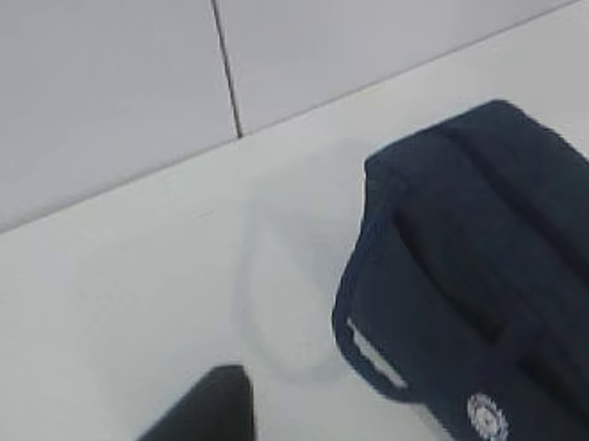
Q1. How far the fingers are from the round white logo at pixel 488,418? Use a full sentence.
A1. Measured from the fingertips, the round white logo at pixel 488,418 is 380 mm away.

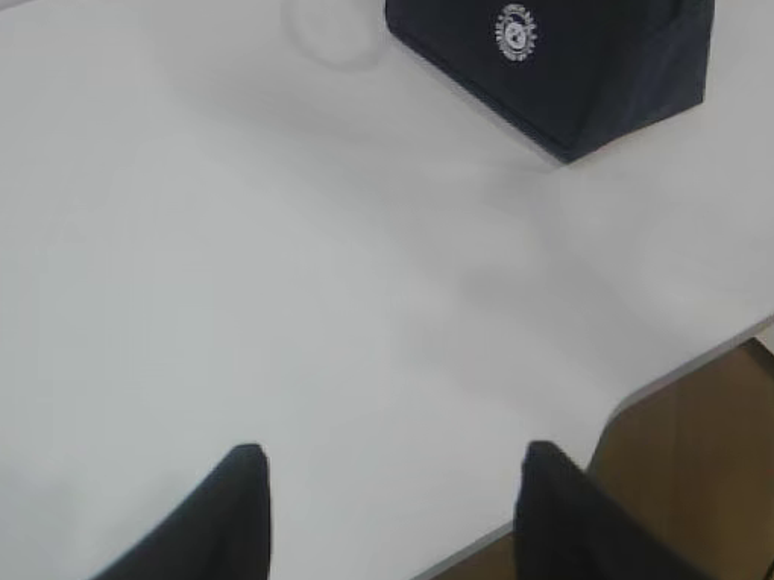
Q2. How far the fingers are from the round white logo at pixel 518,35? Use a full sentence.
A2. Measured from the fingertips, the round white logo at pixel 518,35 is 378 mm away.

